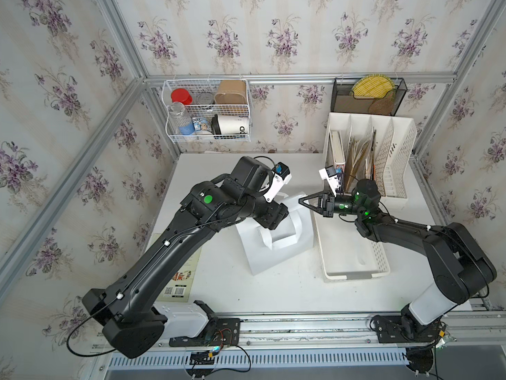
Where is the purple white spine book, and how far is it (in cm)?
(337, 145), 90.8 cm
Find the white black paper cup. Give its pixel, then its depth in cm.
(220, 124), 92.8 cm
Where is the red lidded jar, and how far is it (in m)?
(179, 94), 0.932 m
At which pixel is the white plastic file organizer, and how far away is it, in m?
(381, 147), 1.079 m
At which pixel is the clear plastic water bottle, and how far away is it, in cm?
(182, 120), 93.2 cm
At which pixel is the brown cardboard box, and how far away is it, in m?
(229, 92), 0.888 m
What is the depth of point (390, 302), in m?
0.809
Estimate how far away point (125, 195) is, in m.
0.894
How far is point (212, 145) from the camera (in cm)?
124.1
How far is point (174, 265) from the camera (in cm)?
41.2
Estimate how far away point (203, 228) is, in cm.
41.5
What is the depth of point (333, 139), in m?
0.926
